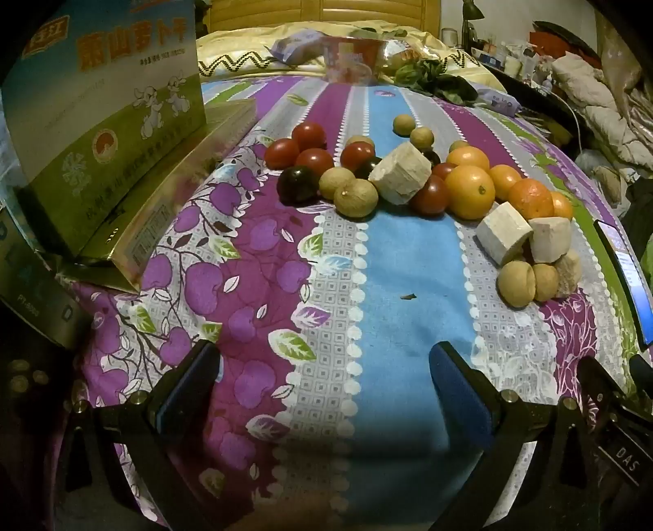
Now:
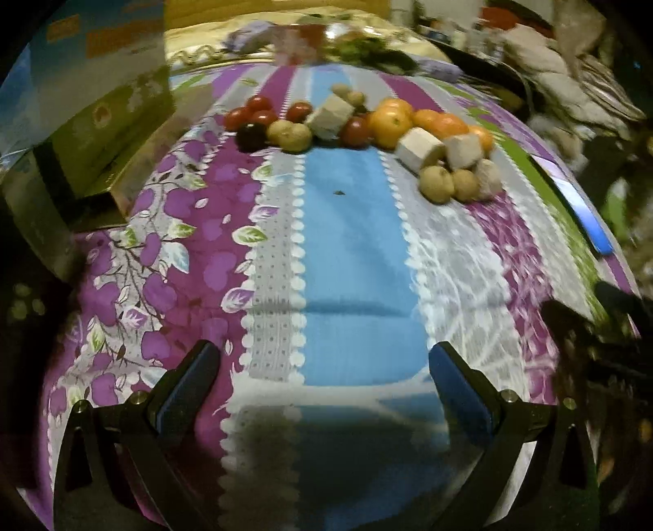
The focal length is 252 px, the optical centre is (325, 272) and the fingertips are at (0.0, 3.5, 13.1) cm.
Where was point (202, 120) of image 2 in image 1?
[238, 152]
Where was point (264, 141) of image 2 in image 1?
[314, 192]
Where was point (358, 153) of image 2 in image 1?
[431, 225]
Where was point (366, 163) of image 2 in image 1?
[441, 244]
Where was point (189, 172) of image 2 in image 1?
[216, 234]
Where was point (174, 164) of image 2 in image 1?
[196, 221]
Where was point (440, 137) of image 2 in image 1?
[526, 215]
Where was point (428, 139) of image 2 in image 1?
[517, 222]
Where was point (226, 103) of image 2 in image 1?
[270, 127]
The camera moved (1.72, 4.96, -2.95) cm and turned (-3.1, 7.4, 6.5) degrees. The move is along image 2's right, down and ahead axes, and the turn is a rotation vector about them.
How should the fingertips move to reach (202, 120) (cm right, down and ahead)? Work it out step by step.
In image 1: (238, 152)
Lens distortion: too large to triangulate
Depth ≈ 17.8 cm
Right of the camera ≈ -11.2 cm
Down from the camera ≈ -13.8 cm
From the fingertips = (right, down, depth) − fingertips = (-11.2, -13.8, 17.8) − (0.0, 3.5, 13.1) = (-11.2, -17.3, 4.7) cm
Between the fingers? no
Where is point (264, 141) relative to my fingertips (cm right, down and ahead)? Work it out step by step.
In image 1: (314, 192)
Lens distortion: too large to triangulate
Depth ≈ 17.4 cm
Right of the camera ≈ -4.8 cm
Down from the camera ≈ -10.3 cm
From the fingertips = (right, down, depth) − fingertips = (-4.8, -10.3, 17.4) − (0.0, 3.5, 13.1) = (-4.8, -13.8, 4.3) cm
Between the fingers? no
